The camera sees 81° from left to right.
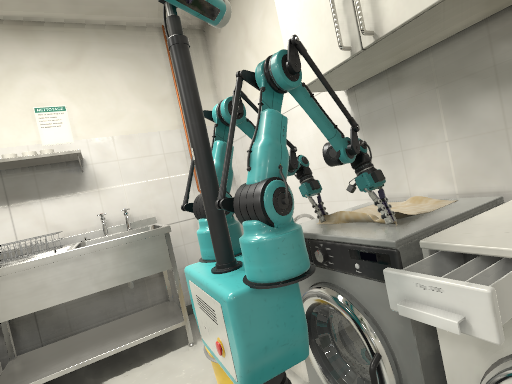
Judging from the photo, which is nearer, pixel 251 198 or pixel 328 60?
pixel 251 198

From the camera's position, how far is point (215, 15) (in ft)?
2.851

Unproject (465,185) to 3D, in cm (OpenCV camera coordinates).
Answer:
(81.2, -2.5, 116.4)

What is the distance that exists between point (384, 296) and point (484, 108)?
0.766 metres

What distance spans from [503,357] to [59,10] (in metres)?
3.195

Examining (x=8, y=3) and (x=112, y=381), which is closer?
(x=112, y=381)

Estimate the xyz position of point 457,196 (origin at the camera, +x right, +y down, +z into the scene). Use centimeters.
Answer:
(80.4, 1.8, 119.8)

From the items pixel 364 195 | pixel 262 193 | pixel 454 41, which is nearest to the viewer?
pixel 262 193

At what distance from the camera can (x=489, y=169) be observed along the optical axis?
108.2cm

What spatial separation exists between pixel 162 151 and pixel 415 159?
2147 mm

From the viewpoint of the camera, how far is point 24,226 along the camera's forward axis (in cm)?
227.4

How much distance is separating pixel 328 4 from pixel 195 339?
2.284m

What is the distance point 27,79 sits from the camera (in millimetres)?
2349

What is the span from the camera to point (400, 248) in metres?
0.785

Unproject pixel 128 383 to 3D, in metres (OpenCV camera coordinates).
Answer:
(-0.805, 1.208, 1.894)

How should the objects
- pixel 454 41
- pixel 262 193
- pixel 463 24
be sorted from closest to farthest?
pixel 262 193 < pixel 463 24 < pixel 454 41

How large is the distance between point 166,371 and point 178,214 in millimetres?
1291

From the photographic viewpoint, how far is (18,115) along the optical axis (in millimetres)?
2308

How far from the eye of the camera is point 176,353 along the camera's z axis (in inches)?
84.10

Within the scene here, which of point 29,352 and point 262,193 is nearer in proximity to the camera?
point 262,193

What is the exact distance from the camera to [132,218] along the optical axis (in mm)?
2619

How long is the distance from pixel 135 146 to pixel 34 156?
0.766m

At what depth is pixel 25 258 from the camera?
204.5 cm
